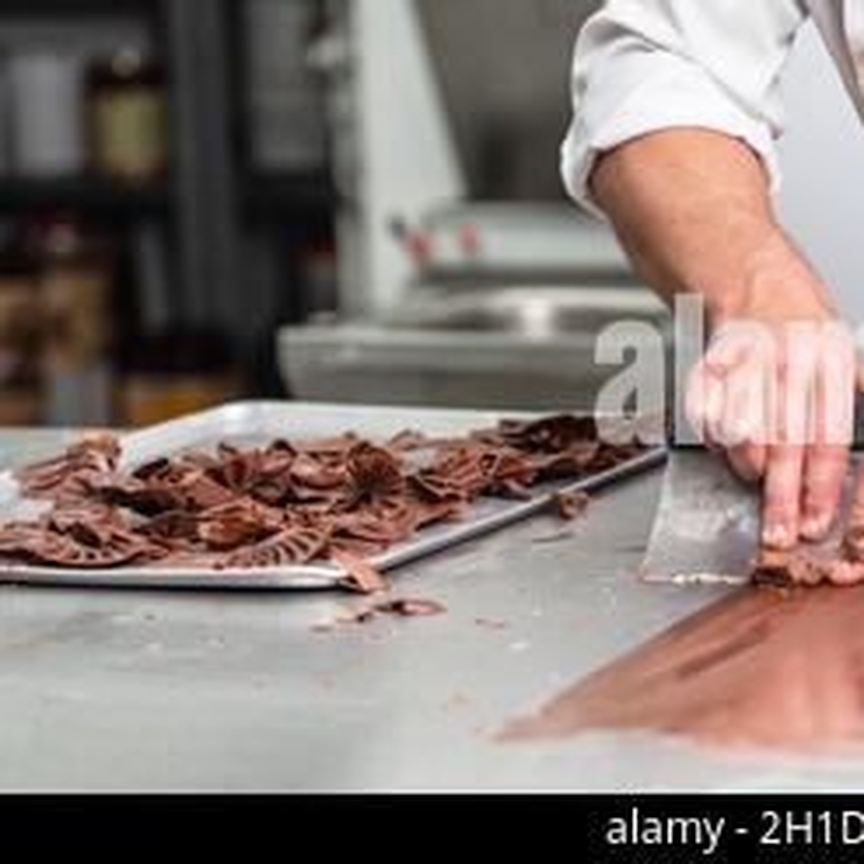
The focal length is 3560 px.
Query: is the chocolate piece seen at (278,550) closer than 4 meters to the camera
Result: Yes.
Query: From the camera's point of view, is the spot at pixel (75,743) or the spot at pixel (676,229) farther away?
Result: The spot at pixel (676,229) lies farther out.
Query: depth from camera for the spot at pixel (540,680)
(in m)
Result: The camera is 1.69 meters from the spot at pixel (540,680).
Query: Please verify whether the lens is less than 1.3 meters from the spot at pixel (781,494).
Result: No.
